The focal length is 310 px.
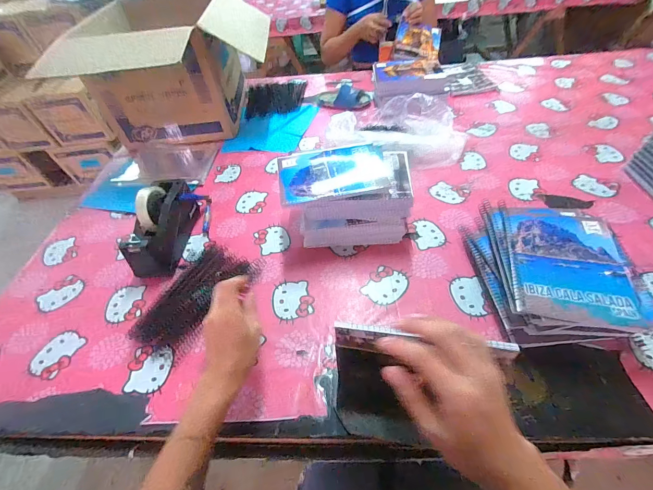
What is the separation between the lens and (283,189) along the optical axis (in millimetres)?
565

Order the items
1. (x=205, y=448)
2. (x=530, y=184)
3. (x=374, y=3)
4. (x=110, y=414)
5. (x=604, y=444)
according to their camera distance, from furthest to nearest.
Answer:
(x=374, y=3)
(x=530, y=184)
(x=110, y=414)
(x=604, y=444)
(x=205, y=448)

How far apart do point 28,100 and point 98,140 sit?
1.425ft

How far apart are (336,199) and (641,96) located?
1.115m

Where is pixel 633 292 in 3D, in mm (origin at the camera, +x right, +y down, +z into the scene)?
(419, 65, 421)

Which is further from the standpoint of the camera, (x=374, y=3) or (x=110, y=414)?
(x=374, y=3)

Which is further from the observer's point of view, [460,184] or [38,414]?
[460,184]

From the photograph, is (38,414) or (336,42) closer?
(38,414)

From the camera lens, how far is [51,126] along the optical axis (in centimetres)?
200.9

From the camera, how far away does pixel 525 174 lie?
738mm

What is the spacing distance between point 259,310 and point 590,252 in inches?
21.12

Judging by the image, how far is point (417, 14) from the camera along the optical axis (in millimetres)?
1069

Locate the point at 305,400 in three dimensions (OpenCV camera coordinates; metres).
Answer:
(-0.030, 0.228, 0.453)

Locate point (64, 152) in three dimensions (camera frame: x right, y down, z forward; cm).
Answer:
(-182.6, -64.5, 216.0)

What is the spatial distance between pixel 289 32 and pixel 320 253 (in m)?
1.922

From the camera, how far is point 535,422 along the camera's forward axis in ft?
1.369

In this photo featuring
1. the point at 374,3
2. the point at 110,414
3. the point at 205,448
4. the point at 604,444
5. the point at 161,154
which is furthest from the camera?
the point at 374,3

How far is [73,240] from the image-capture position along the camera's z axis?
729mm

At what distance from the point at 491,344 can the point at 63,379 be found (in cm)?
64.0

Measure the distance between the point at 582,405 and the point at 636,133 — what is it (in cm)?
80.4

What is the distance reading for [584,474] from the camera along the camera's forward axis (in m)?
1.110

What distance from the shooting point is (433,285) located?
560 mm

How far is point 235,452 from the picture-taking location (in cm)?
42.7
